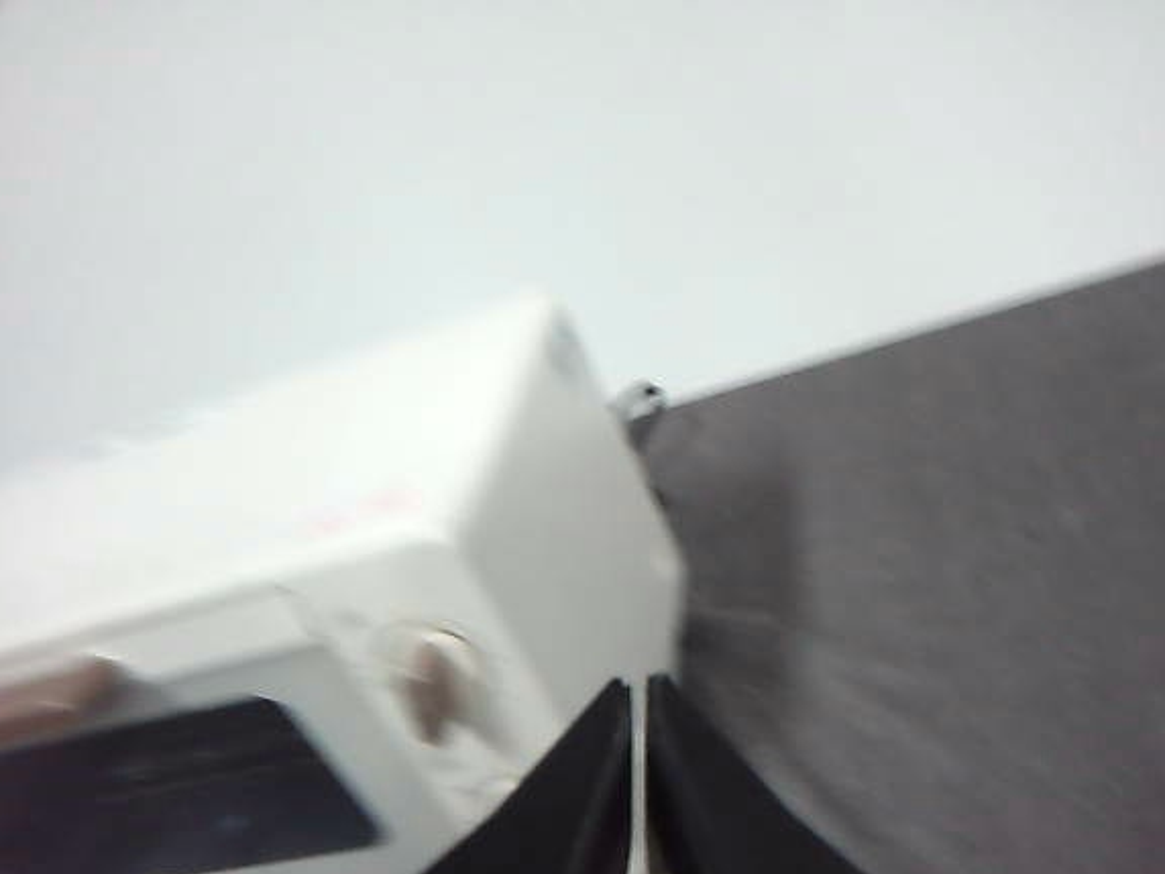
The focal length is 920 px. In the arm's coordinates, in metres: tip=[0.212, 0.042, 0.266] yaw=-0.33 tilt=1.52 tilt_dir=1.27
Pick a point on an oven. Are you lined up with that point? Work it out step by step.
Oven: at (310, 652)
Spot straight below the gripper: below the image
Offset right in the image ≈ -0.145 m
Offset up in the image ≈ 0.163 m
Image right, in the arm's axes = (cos(yaw), sin(yaw)) = (cos(-0.33), sin(-0.33)) = (0.946, -0.324)
Image up, in the arm's axes = (-sin(yaw), cos(yaw)) = (0.324, 0.946)
Move = offset right × image right + offset up × image up = -0.145 × (0.946, -0.324) + 0.163 × (0.324, 0.946) = (-0.084, 0.201) m
Goal = tip + move = (0.212, 0.042) + (-0.084, 0.201) = (0.128, 0.243) m
Distance to move = √((-0.084)² + 0.201²) = 0.218 m
Lined up (within 0.02 m)? 0.218 ≥ 0.02, so no
